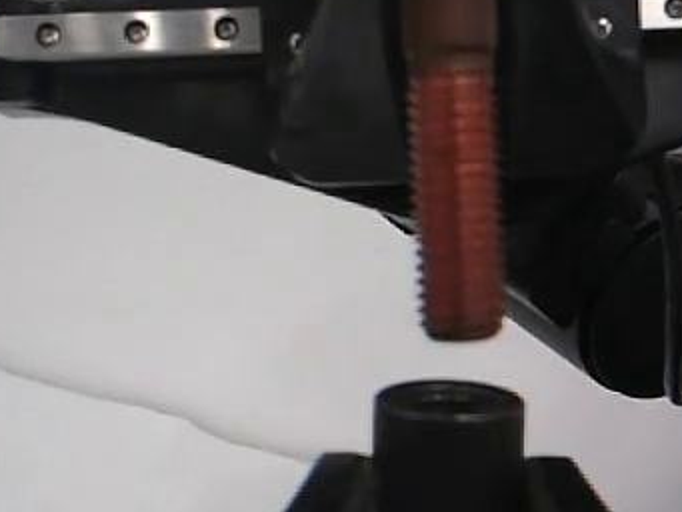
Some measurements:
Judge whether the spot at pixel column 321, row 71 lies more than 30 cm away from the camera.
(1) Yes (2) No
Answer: (2) No
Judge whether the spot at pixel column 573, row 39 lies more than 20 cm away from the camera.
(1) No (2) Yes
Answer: (1) No
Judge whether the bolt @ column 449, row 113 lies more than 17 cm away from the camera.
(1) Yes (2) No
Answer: (2) No
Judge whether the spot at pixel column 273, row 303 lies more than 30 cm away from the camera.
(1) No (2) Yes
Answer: (2) Yes
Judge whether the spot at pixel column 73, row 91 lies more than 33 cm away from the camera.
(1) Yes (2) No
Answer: (2) No
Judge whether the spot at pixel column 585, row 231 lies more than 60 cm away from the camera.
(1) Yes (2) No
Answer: (2) No
